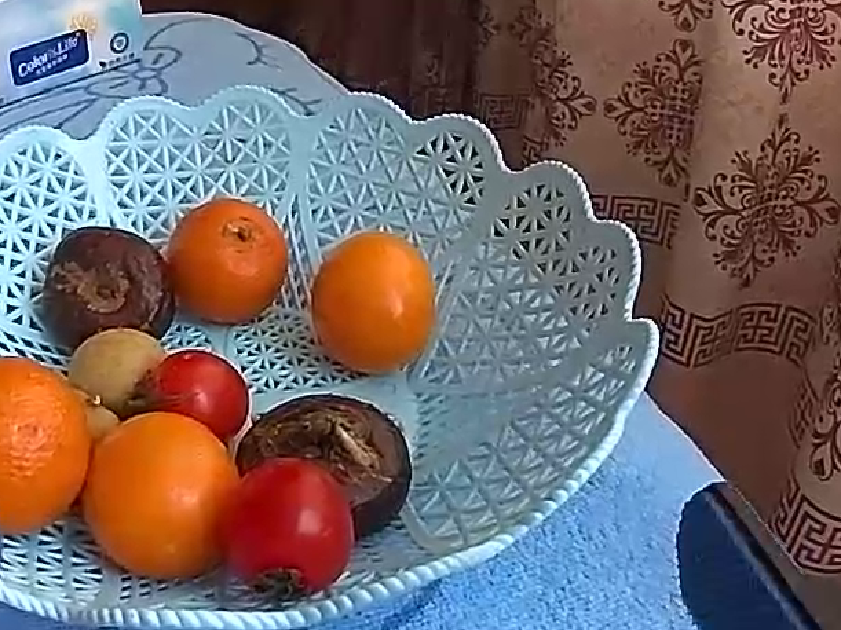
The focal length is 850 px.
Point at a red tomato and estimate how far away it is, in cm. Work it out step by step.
Pixel: (282, 526)
Edge pixels: (223, 546), (350, 509)
Size in pixels = sqrt((350 - 223)^2 + (546 - 509)^2) = 132 px
Actual size: about 2.7 cm
Depth = focal length * actual size / size in pixels = 850 * 2.7 / 132 = 17.4 cm
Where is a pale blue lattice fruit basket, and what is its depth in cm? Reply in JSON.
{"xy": [527, 384], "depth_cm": 22.0}
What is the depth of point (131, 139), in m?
0.29
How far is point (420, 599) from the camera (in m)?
0.18
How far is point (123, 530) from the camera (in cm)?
17.1
